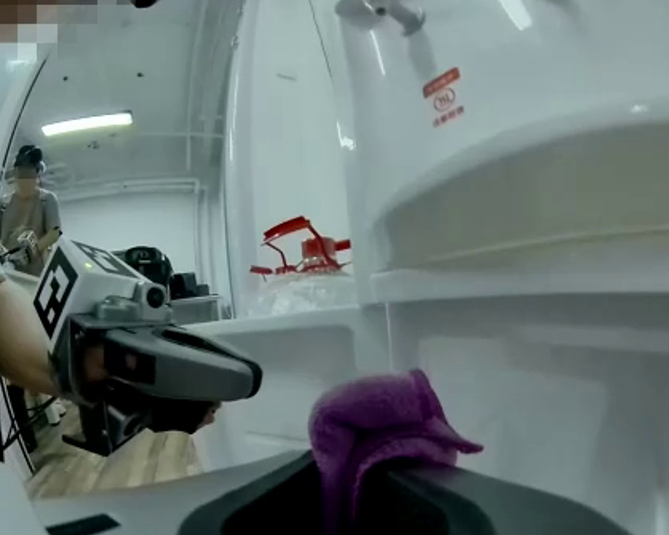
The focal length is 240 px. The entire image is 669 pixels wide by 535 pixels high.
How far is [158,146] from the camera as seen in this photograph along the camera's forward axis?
11.080 feet

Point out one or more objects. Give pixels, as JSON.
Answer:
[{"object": "dispenser cabinet", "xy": [586, 390]}]

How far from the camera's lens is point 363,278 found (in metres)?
0.204

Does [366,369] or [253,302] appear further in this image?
[253,302]

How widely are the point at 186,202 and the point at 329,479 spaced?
16.541ft

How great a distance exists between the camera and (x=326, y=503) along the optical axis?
0.069m

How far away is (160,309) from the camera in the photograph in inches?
6.65

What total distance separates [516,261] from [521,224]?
20 millimetres

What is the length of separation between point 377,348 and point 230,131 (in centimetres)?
98.8

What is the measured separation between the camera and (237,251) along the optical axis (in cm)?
79.5

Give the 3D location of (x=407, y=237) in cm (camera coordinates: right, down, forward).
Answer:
(4.2, -1.8, 13.7)

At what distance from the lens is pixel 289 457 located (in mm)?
77

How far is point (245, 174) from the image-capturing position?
857mm

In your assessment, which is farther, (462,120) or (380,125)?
(380,125)

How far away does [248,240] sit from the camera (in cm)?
82.2

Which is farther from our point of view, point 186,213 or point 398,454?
point 186,213

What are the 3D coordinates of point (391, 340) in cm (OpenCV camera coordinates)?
(5.2, 6.5, 20.4)

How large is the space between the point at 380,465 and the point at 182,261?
15.548 feet
